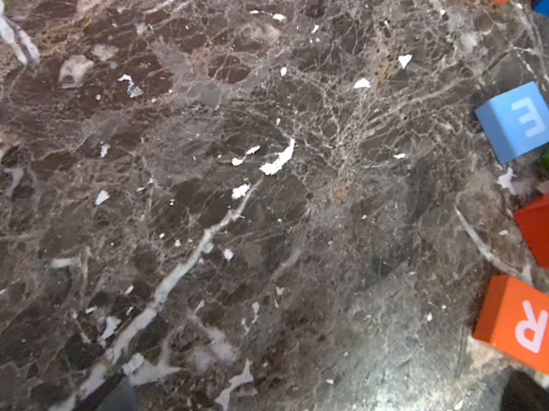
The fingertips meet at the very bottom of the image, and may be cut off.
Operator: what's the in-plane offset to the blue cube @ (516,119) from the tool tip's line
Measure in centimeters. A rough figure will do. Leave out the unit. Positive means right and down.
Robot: [10, -3]
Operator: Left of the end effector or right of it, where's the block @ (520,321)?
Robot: right
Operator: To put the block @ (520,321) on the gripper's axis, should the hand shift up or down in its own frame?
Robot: down
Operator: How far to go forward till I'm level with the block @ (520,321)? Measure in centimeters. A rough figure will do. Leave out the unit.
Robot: 6
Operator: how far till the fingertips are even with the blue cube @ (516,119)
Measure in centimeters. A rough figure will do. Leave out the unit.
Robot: 12
